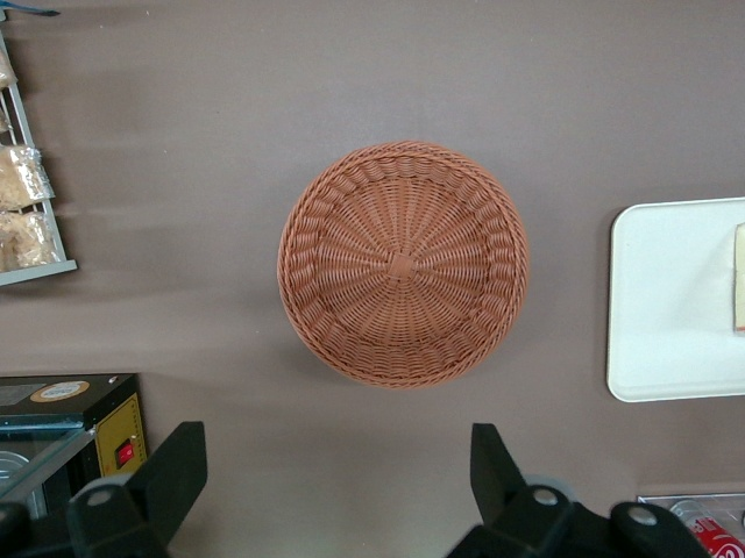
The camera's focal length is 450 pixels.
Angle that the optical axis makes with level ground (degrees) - 80 deg
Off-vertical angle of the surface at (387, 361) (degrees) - 38 deg
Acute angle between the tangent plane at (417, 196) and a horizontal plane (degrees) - 3 deg
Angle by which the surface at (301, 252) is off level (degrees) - 55 deg
